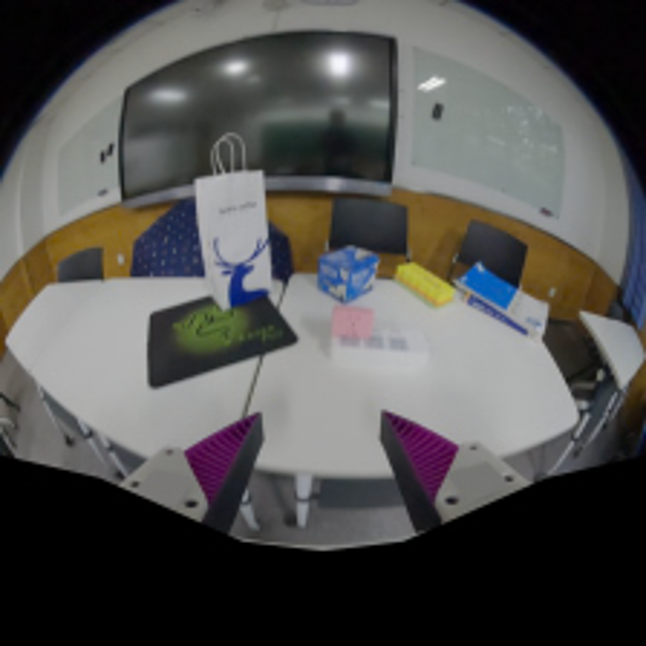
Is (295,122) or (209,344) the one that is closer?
(209,344)

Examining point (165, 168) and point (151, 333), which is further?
point (165, 168)

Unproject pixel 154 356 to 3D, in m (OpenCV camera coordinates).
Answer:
(-0.325, 0.066, 0.403)

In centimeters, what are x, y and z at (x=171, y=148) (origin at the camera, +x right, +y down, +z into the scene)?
(-96.2, -109.9, 106.9)

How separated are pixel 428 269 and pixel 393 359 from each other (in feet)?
4.96

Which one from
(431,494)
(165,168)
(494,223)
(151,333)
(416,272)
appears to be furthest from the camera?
(494,223)

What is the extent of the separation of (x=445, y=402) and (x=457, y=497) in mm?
349

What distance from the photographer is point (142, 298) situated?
1.848ft

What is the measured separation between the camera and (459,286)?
646 millimetres

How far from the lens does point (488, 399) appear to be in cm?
36.6

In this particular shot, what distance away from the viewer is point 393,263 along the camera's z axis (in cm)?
169.2

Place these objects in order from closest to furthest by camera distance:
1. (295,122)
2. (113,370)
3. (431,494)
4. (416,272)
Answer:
(431,494) < (113,370) < (416,272) < (295,122)

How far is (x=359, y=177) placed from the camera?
125.3cm

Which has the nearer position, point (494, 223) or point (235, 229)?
point (235, 229)

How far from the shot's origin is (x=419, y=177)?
1.32m

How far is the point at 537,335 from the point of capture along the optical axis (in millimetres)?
477

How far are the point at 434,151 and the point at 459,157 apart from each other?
0.625 feet

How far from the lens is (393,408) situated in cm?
36.2

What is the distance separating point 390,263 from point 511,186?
1.17m

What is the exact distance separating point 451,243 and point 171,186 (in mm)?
1958

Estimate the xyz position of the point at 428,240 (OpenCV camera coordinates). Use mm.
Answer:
(723, -558, 1572)

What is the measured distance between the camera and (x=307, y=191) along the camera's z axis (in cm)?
140.9

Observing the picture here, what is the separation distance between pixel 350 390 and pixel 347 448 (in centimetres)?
10.1
